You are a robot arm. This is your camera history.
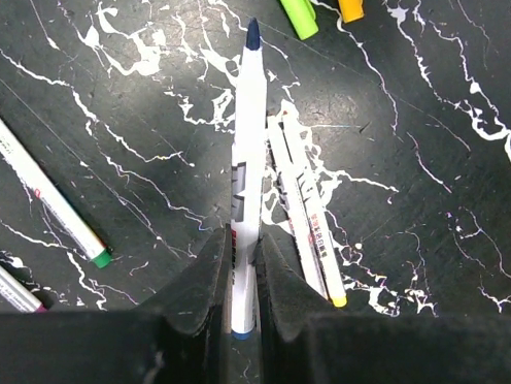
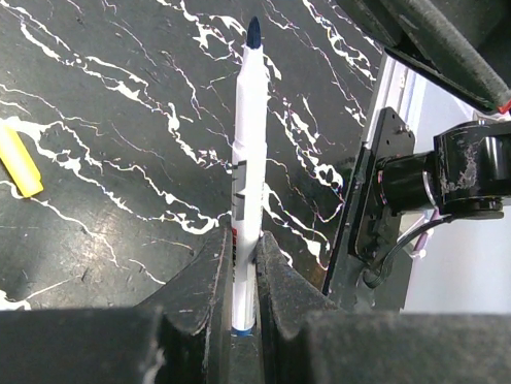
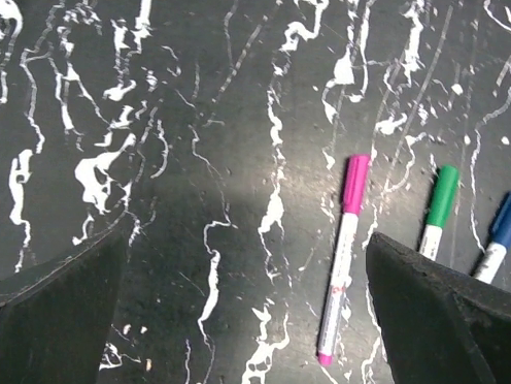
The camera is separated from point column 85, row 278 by 11.4 cm.
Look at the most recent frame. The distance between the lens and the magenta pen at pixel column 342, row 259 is 26.8 cm.
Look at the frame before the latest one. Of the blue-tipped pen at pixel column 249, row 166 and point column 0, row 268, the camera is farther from point column 0, row 268.
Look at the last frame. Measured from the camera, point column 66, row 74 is 28.0 cm away.
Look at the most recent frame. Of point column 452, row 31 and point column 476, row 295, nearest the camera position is point column 476, row 295.
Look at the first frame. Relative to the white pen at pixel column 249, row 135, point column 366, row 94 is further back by 12.7 cm.
